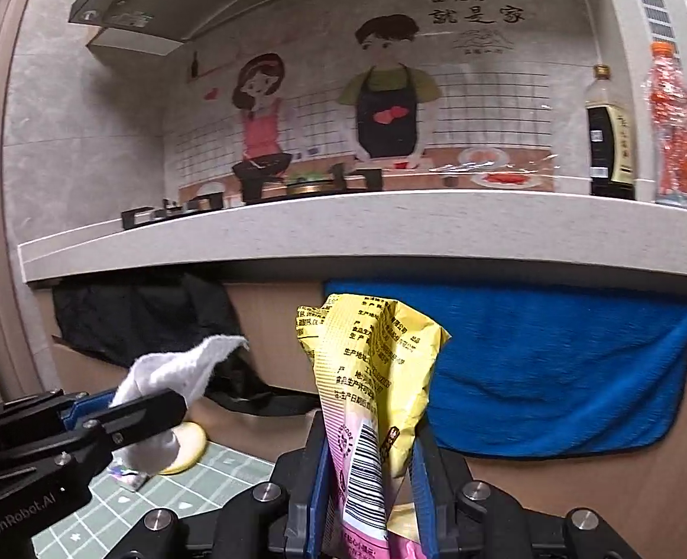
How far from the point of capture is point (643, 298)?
0.748ft

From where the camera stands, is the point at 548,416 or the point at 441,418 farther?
the point at 441,418

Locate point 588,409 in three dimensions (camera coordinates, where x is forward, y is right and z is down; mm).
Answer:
(261, 223, 112)

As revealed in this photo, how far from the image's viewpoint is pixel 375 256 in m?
0.33

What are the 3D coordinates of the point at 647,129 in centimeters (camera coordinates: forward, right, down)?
(44.7, 53.6, -29.9)

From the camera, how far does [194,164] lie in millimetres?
1141

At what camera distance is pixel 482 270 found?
29.0 cm

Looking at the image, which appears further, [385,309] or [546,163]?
[546,163]

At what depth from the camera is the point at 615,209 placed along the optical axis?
0.705 ft

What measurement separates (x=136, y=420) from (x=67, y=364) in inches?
35.72

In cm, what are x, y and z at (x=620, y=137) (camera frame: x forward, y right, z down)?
(45.0, 45.5, -26.1)

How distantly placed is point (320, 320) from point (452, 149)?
810 mm

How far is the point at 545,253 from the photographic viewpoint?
0.25 m

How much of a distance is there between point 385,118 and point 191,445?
2.689 feet

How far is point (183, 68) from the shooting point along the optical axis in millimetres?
1078

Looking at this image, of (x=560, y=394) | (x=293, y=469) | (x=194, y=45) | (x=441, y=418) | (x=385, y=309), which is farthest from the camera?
(x=194, y=45)

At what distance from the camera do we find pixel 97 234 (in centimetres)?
95.5

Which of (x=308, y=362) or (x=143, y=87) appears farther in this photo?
(x=143, y=87)

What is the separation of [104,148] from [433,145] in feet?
3.32

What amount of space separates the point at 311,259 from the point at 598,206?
262 millimetres

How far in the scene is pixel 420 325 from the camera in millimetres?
112

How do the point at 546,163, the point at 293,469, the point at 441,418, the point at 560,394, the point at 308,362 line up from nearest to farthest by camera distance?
the point at 293,469 → the point at 560,394 → the point at 441,418 → the point at 308,362 → the point at 546,163

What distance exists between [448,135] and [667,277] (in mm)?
675
